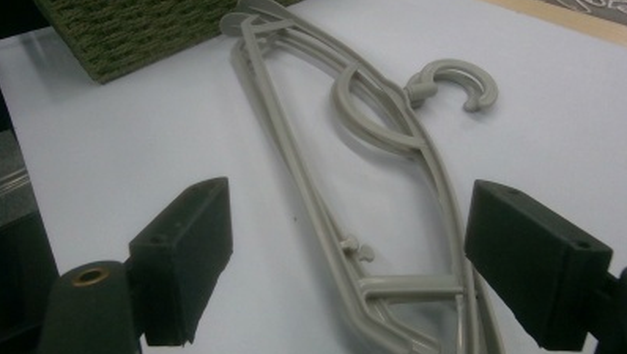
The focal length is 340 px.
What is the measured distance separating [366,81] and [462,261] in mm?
183

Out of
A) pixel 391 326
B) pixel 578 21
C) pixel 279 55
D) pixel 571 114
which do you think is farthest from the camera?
pixel 578 21

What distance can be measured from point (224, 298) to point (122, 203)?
0.113 m

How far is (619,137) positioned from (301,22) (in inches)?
11.84

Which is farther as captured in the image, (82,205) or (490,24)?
(490,24)

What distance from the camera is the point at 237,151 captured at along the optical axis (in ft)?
0.899

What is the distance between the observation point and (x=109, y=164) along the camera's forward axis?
276 mm

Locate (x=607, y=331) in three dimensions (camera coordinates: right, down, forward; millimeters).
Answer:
(55, 29, 63)

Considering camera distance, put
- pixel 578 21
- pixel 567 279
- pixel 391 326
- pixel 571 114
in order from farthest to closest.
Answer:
pixel 578 21 > pixel 571 114 > pixel 391 326 > pixel 567 279

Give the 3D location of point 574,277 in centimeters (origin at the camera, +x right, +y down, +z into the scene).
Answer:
(5.1, 2.0, 6.6)

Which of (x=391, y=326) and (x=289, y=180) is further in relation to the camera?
(x=289, y=180)

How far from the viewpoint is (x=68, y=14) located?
1.000 feet

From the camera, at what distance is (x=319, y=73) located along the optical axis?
33.6 centimetres

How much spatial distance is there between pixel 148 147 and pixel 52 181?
2.95 inches

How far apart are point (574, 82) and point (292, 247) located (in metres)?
0.288

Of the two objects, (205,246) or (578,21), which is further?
(578,21)

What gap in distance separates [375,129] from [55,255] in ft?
0.762

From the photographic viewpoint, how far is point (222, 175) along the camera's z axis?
25.8 cm

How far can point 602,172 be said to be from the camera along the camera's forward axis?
0.233 metres

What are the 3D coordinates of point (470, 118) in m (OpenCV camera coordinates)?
(0.129, -0.048, 0.278)

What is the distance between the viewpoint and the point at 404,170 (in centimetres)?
24.8

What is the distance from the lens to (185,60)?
370mm

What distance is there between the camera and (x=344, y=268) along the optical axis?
19.2 centimetres
